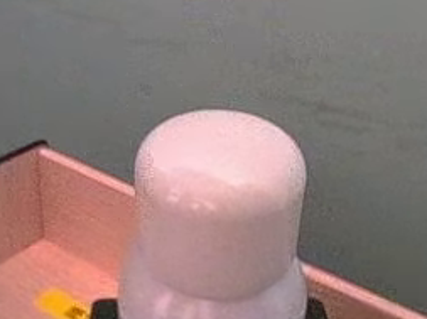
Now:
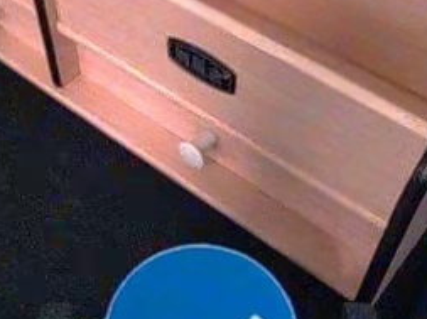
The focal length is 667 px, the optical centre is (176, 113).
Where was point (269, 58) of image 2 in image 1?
out of view
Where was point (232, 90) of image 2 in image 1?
out of view
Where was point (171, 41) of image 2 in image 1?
out of view
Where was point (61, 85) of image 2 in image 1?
out of view
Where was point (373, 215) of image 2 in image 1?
out of view
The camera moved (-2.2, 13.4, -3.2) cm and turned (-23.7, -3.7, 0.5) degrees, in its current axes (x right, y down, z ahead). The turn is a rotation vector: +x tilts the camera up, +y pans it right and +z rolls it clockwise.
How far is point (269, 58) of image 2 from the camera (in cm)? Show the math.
In image 1: out of view, so can't triangulate
Estimated depth ~ 20.6 cm
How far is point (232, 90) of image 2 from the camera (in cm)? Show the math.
In image 1: out of view, so can't triangulate
Estimated depth ~ 22.8 cm
